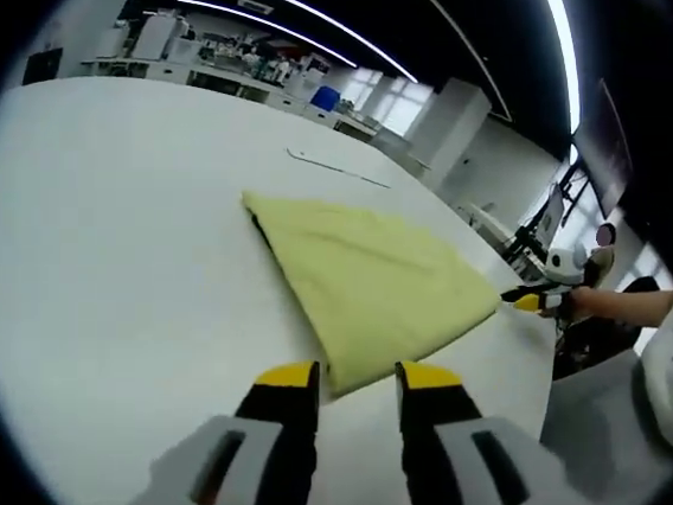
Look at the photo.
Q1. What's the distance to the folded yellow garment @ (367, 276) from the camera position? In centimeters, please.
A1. around 24.5 centimeters

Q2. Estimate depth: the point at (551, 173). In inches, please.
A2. around 132.1 inches

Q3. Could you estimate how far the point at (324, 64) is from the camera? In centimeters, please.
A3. around 451.0 centimeters

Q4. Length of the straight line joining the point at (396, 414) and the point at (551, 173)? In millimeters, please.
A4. around 5489 millimeters

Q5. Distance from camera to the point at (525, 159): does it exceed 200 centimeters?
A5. yes

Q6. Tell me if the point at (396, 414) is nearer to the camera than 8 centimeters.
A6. no

